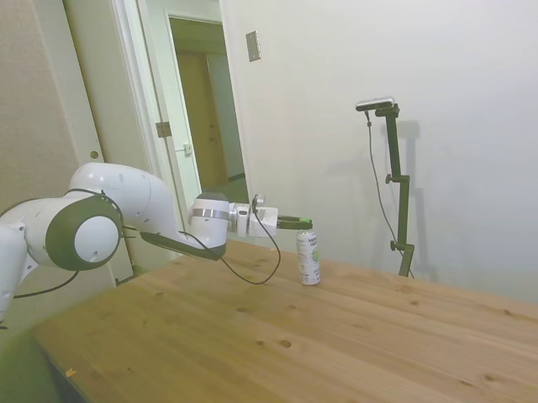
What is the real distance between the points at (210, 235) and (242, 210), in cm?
12.9
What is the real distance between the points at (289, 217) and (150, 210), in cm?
42.4
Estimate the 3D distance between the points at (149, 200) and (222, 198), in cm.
22.4
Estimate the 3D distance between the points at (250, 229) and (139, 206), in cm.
31.1
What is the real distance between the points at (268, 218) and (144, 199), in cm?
36.0
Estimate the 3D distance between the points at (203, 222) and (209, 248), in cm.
6.7
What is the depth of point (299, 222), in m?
0.934
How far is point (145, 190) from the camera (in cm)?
65.9
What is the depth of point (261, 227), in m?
0.866
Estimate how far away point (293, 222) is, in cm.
93.3
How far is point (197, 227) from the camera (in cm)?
83.7
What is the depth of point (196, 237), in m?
0.830
